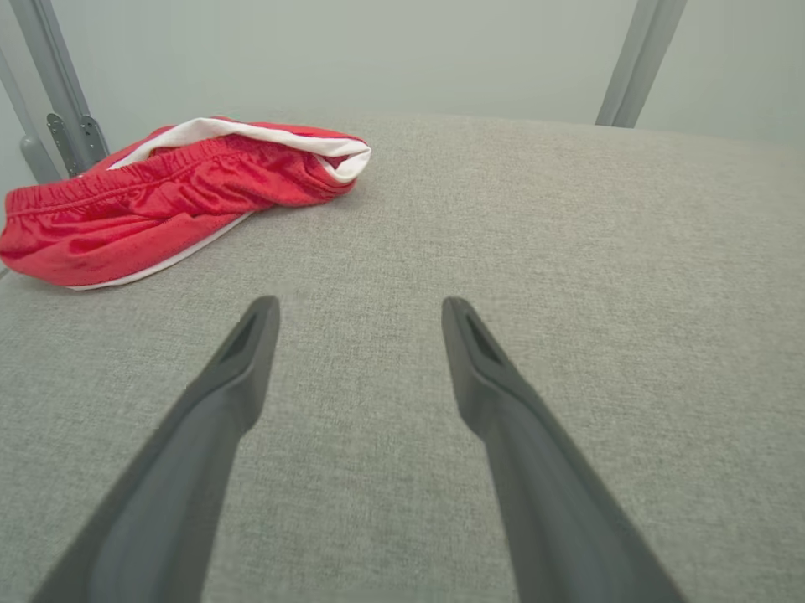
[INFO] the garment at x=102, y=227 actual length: 21.4 cm
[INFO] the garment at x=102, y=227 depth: 23.7 cm
